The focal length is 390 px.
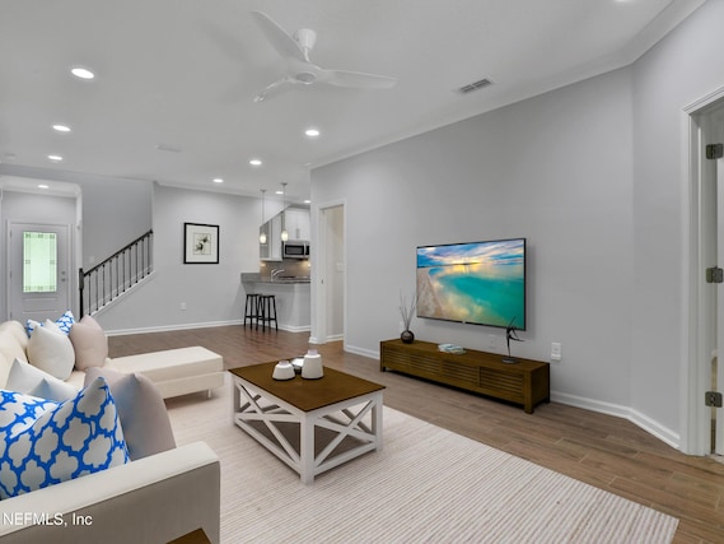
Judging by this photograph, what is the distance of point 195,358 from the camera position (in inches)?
137

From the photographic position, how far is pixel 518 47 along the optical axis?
9.43 ft

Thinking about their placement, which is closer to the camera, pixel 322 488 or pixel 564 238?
pixel 322 488

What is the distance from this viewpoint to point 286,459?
2.29 m

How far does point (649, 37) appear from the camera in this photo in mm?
2711

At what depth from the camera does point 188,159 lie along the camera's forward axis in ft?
19.1

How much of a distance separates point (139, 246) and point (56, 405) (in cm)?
795

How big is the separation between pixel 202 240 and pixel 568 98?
22.3ft

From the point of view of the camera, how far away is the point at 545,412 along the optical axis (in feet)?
10.3

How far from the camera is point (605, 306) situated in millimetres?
3112

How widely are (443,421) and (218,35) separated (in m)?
3.23

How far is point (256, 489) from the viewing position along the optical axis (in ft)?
6.80

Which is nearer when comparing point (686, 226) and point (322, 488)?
point (322, 488)

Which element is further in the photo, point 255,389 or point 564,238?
point 564,238

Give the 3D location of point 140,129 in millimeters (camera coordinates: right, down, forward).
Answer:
(-2569, -1652, 4509)

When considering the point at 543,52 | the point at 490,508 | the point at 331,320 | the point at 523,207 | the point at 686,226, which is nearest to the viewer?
the point at 490,508

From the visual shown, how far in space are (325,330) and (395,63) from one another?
4.02m

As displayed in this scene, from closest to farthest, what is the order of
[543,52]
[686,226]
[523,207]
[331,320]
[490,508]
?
[490,508] → [686,226] → [543,52] → [523,207] → [331,320]

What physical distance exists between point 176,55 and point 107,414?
112 inches

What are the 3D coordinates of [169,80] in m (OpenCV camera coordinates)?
(-1.65, -1.64, 3.34)

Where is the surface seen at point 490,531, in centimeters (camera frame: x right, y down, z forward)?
(57, 116, 175)

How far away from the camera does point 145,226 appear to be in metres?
8.30

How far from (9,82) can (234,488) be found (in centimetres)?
386
